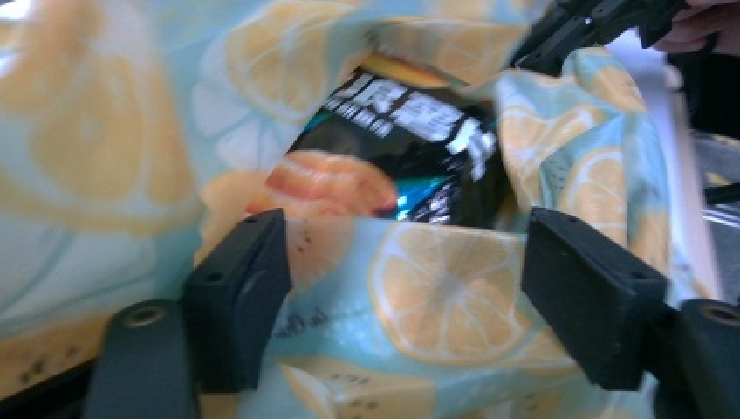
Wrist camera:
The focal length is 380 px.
**Question:** What's the depth of the point at column 363, row 123 in this frame, in cm? Round it.
**Answer:** 13 centimeters

**Question:** Which one is closer to the lens, the packet at column 405, row 138 or the point at column 404, row 285, in this image?
**Answer:** the point at column 404, row 285

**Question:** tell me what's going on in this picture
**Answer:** a dark, shiny snack-style packet sits in the folds of a citrus-print cloth, with black gripper fingers in front and part of a hand and another black device at the top right.

**Question:** i need the depth for the point at column 369, row 46
Report lengths in cm. Round it.
**Answer:** 15 centimeters

**Question:** Which one is closer to the lens, the lemon-print cloth at column 444, row 295 or the point at column 301, row 103, in this image?
**Answer:** the lemon-print cloth at column 444, row 295

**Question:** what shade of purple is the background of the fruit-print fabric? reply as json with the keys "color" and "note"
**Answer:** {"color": "light blue", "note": "the fabric's background isn't purple, it's light blue"}

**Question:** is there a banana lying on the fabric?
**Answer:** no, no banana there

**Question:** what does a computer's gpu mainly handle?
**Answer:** graphics and parallel calculations

